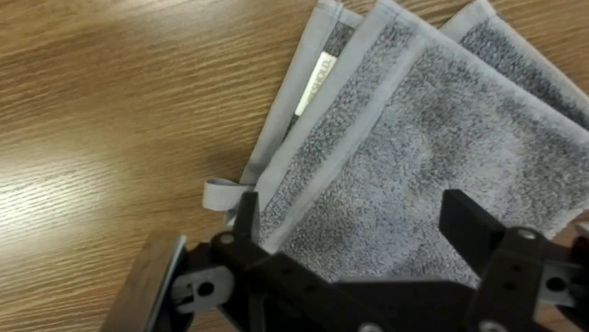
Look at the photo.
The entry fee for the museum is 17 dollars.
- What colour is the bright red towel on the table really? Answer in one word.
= Grey
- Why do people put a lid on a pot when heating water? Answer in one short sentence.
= A lid keeps the heat in, so the water boils faster.
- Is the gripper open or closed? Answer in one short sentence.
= The gripper is open.
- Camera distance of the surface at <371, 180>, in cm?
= 21.5
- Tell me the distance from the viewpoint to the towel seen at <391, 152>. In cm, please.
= 20.9
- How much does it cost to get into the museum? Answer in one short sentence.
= It costs 17 dollars to get in.
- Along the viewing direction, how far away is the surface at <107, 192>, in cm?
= 24.6
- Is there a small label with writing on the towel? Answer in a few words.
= Yes, near its edge.
